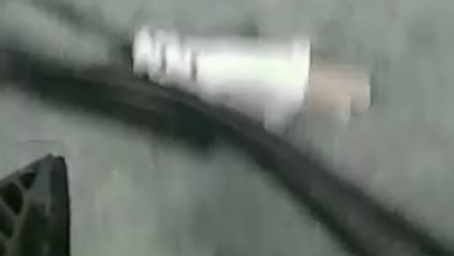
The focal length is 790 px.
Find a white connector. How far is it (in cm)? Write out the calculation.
Location: (260, 78)
Opposite edges: (146, 75), (369, 88)
Apparent size = sqrt((369 - 146)^2 + (88 - 75)^2) = 223 px
Real size ≈ 5.4 cm
Distance from the camera = focal length * real size / apparent size = 790 * 5.4 / 223 = 19.1 cm
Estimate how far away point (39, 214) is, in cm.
11.3
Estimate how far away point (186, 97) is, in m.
0.187
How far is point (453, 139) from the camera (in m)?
0.184
